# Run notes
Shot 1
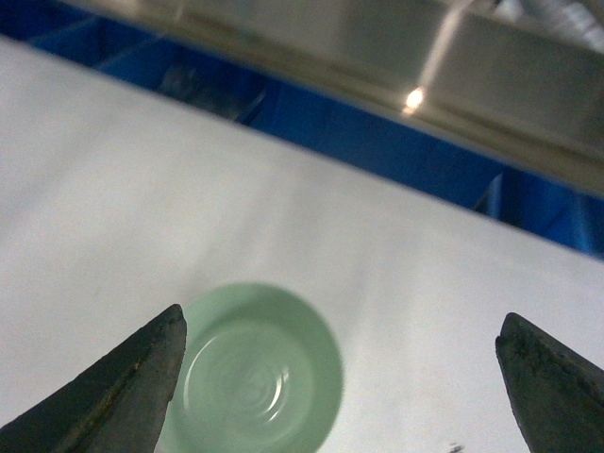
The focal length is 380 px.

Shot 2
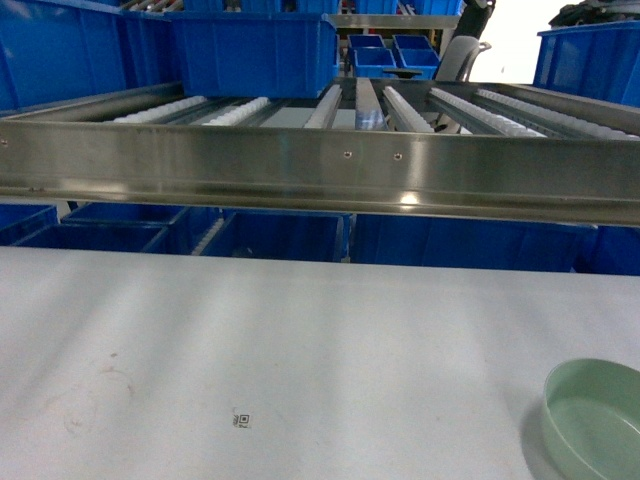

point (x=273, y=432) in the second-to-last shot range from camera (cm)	26.1
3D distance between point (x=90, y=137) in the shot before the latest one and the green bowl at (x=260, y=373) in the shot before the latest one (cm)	29.1
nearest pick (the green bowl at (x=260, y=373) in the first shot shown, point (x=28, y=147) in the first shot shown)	green bowl at (x=260, y=373) in the first shot shown
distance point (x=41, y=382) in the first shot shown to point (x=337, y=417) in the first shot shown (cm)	20.2
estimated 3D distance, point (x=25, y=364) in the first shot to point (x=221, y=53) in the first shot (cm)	30.0
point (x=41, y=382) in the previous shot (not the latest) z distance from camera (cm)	25.1
